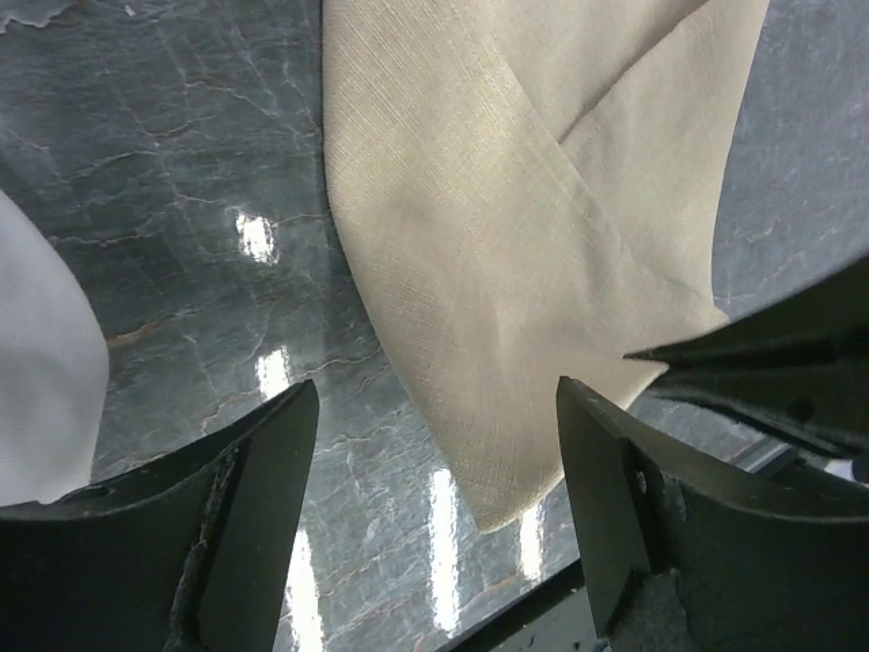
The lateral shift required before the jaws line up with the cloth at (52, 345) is 78 mm left.
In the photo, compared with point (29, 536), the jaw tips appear higher.
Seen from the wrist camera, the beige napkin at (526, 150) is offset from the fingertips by 35 mm right.
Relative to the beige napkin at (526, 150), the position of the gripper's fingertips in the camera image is lower.
